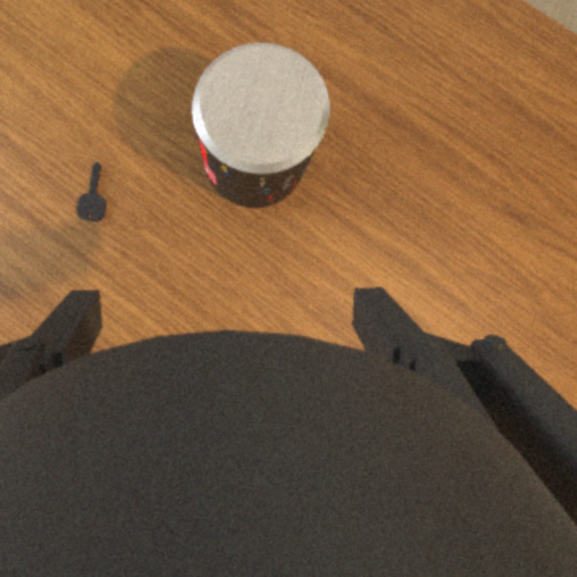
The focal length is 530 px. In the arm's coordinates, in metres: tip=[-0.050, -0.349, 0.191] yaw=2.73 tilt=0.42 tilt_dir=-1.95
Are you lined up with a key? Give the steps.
Key: pixel (92, 198)
Going straight down, the gripper lands at: (232, 306)
Gap right in the image: about -0.101 m
Gap up in the image: about 0.078 m
Image right, in the arm's axes = (cos(yaw), sin(yaw)) = (cos(2.73), sin(2.73)) = (-0.916, 0.400)
Image up, in the arm's axes = (-sin(yaw), cos(yaw)) = (-0.400, -0.916)
Move = gap right * image right + gap up * image up = -0.101 * (-0.916, 0.400) + 0.078 * (-0.400, -0.916) = (0.061, -0.112) m
New position = tip + move = (-0.050, -0.349) + (0.061, -0.112) = (0.011, -0.461) m
Distance to move = sqrt(0.061^2 + (-0.112)^2) = 0.128 m
Lined up (within 0.02 m)? 0.128 >= 0.02, so no
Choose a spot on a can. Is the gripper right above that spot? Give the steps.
Can: pixel (259, 122)
Going straight down, the gripper lands at: (232, 306)
Gap right in the image: about 0.016 m
Gap up in the image: about 0.096 m
Image right, in the arm's axes = (cos(yaw), sin(yaw)) = (cos(2.73), sin(2.73)) = (-0.916, 0.400)
Image up, in the arm's axes = (-sin(yaw), cos(yaw)) = (-0.400, -0.916)
Move = gap right * image right + gap up * image up = 0.016 * (-0.916, 0.400) + 0.096 * (-0.400, -0.916) = (-0.053, -0.082) m
New position = tip + move = (-0.050, -0.349) + (-0.053, -0.082) = (-0.103, -0.431) m
Distance to move = sqrt((-0.053)^2 + (-0.082)^2) = 0.098 m
Lined up (within 0.02 m)? 0.098 >= 0.02, so no
